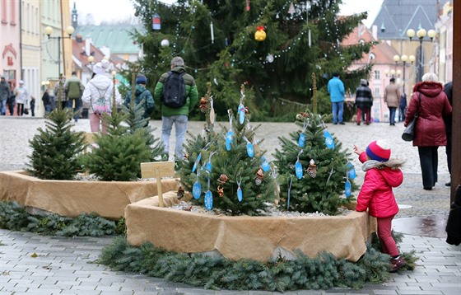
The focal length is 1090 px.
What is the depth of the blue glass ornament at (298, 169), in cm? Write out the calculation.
Edge pixels: (297, 160), (300, 179)
True size ≈ 15.4 cm
Size in the image = sqrt((300 - 297)^2 + (179 - 160)^2) = 19 px
Depth = focal length * true size / size in the image = 1090 * 15.4 / 19 = 883.5 cm
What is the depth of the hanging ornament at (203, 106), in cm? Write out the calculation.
Edge pixels: (205, 97), (202, 113)
True size ≈ 14.2 cm
Size in the image = sqrt((205 - 202)^2 + (113 - 97)^2) = 16 px
Depth = focal length * true size / size in the image = 1090 * 14.2 / 16 = 967.4 cm
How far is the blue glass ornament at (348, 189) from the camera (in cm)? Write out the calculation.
Edge pixels: (347, 179), (348, 197)
True size ≈ 14.6 cm
Size in the image = sqrt((348 - 347)^2 + (197 - 179)^2) = 18 px
Depth = focal length * true size / size in the image = 1090 * 14.6 / 18 = 884.1 cm
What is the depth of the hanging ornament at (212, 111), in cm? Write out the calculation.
Edge pixels: (212, 96), (212, 124)
True size ≈ 24.7 cm
Size in the image = 124 - 96 = 28 px
Depth = focal length * true size / size in the image = 1090 * 24.7 / 28 = 961.5 cm
